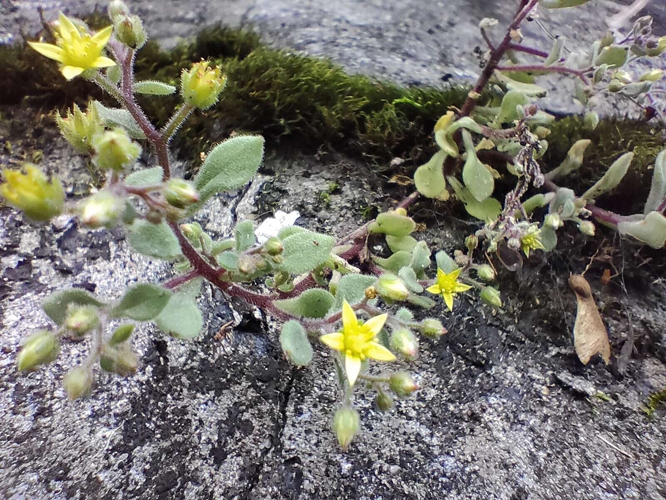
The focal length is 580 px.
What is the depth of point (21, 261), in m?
0.099
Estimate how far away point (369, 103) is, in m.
0.126
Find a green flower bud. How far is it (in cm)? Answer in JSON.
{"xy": [80, 127], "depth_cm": 8.6}
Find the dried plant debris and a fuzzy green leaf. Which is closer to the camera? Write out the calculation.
Dried plant debris: pixel (588, 324), depth ~ 11.1 cm
Fuzzy green leaf: pixel (229, 166), depth ~ 8.7 cm
Compare the depths: 8.7 < 11.1
Answer: fuzzy green leaf
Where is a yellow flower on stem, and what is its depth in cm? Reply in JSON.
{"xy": [76, 48], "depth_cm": 8.3}
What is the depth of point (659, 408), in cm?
10.3
